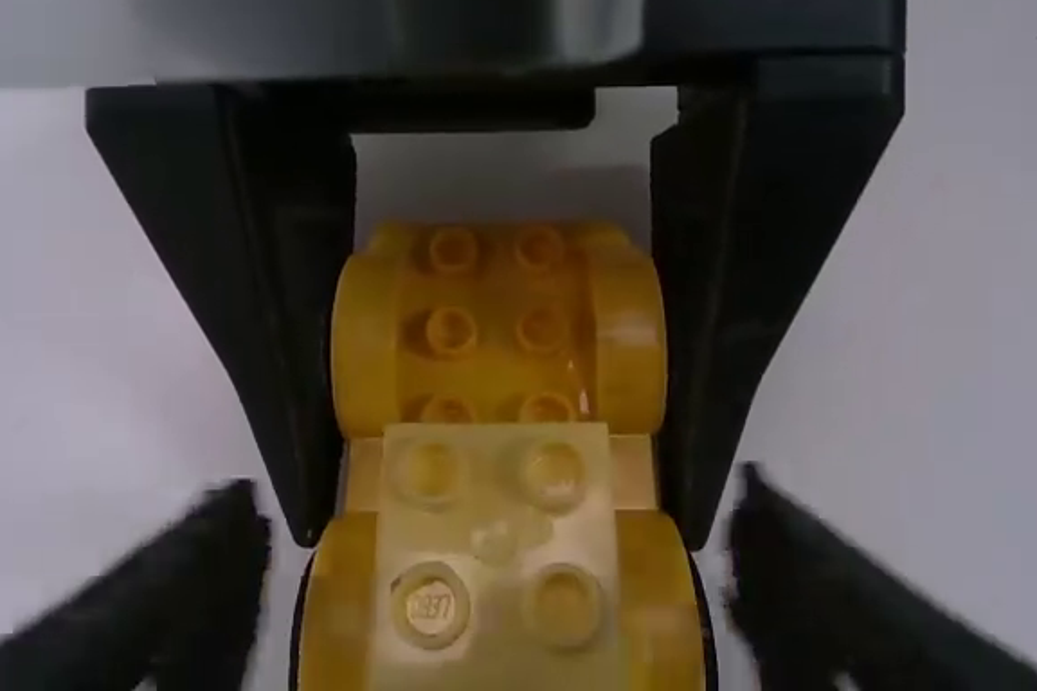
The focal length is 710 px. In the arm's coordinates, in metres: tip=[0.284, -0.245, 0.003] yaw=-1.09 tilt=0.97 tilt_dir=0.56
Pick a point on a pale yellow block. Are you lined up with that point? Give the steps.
Pale yellow block: at (501, 547)
Spot straight below the gripper: (492, 520)
Offset right in the picture ≈ 0.000 m
Offset up in the picture ≈ -0.004 m
Picture right, in the arm's axes = (cos(yaw), sin(yaw)) = (cos(-1.09), sin(-1.09)) = (0.462, -0.887)
Picture up, in the arm's axes = (-sin(yaw), cos(yaw)) = (0.887, 0.462)
Move = offset right × picture right + offset up × picture up = 0.000 × (0.462, -0.887) + (-0.004) × (0.887, 0.462) = (-0.004, -0.002) m
Goal = tip + move = (0.284, -0.245) + (-0.004, -0.002) = (0.280, -0.247) m
Length of the move = √((-0.004)² + (-0.002)²) = 0.004 m
Lined up (within 0.02 m)? 0.004 < 0.02, so yes
